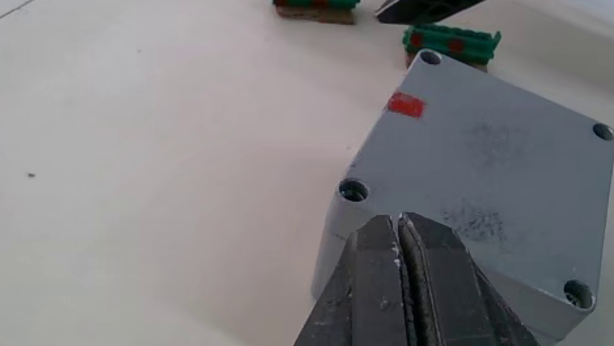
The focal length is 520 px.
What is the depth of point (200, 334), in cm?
14.9
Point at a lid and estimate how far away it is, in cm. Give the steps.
Pixel: (503, 159)
Edge pixels: (377, 122), (604, 224)
Apparent size = √((604 − 377)² + (224 − 122)²) = 249 px
Actual size ≈ 6.8 cm
Distance = focal length × actual size / apparent size = 520 × 6.8 / 249 = 14.2 cm
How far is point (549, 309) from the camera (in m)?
0.125
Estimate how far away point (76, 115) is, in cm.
19.1
